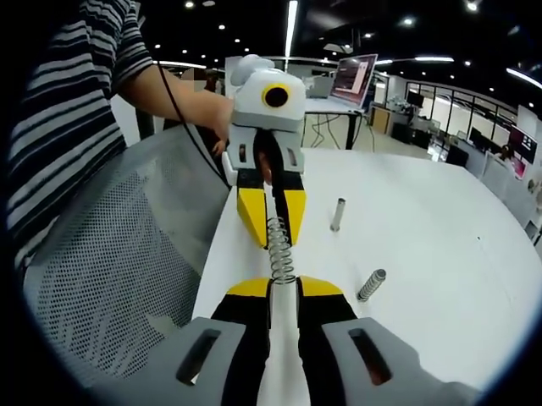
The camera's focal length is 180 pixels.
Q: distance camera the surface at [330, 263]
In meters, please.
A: 0.231
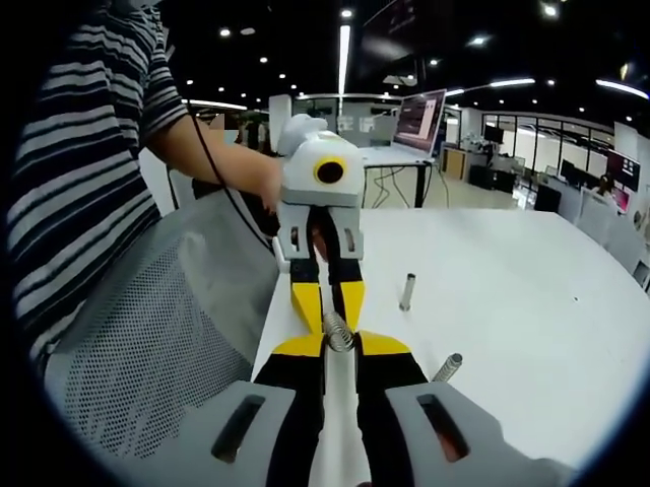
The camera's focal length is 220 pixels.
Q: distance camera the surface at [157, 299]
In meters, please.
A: 0.177
